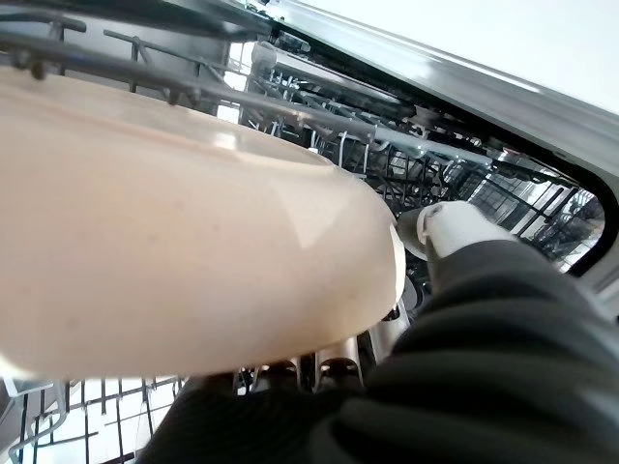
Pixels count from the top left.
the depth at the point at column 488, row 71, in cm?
17.6 centimeters.
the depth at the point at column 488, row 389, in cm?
4.3 centimeters.
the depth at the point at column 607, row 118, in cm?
13.9 centimeters.
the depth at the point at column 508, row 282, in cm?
5.6 centimeters.
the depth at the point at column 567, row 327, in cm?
4.7 centimeters.
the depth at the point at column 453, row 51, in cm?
18.9 centimeters.
